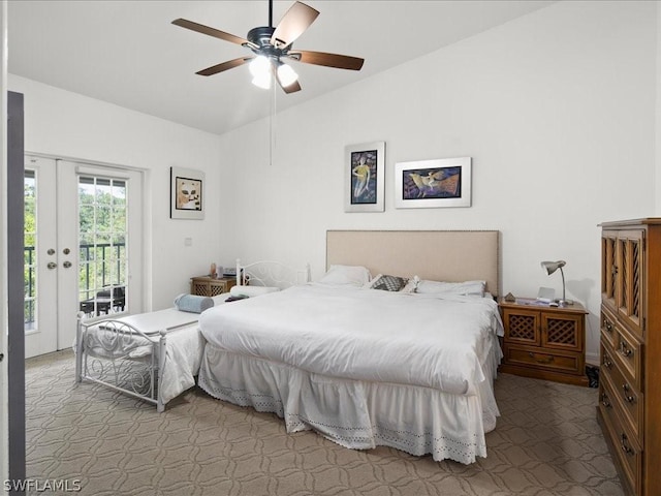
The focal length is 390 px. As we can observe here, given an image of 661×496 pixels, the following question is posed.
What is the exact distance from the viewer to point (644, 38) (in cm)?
352

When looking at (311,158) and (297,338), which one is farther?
(311,158)

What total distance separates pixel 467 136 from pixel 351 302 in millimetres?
2337

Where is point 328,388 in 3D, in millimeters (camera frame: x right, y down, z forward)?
(-10, 911, 2518)

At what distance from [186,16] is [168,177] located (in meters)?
2.49

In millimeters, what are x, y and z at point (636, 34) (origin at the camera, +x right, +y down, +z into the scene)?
(2814, -1960, 3553)

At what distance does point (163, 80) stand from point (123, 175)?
1.35 metres

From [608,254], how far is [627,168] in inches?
65.7

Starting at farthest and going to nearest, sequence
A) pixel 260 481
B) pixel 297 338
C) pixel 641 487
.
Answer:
pixel 297 338, pixel 260 481, pixel 641 487

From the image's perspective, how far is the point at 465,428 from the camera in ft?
7.04

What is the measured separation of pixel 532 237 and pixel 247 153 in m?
4.02

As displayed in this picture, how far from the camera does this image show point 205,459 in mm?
2295

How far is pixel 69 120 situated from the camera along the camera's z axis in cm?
412

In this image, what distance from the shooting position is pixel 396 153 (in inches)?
187

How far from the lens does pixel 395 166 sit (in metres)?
4.73

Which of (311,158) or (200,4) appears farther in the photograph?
(311,158)

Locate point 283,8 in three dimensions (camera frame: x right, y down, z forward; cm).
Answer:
(-40, -205, 331)

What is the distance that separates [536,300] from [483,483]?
2.24 meters

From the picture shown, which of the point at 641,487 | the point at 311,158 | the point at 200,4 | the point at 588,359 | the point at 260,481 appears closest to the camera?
the point at 641,487

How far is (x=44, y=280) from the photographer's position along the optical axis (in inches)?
162

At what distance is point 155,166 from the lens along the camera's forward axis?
16.7ft

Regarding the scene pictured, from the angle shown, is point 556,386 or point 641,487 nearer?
point 641,487

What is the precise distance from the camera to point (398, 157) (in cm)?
473
